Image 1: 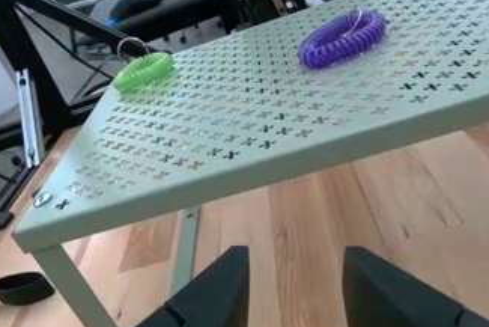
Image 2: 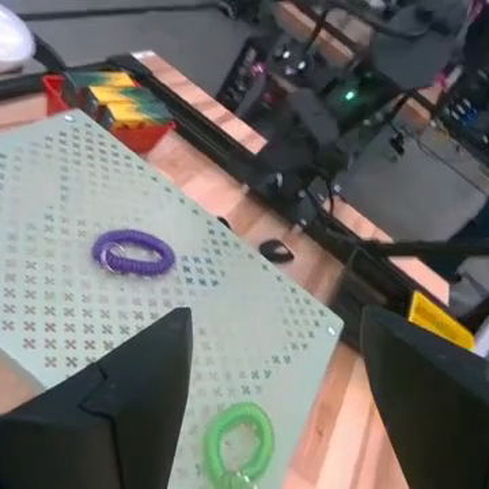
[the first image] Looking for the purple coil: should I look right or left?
right
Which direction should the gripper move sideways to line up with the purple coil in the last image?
left
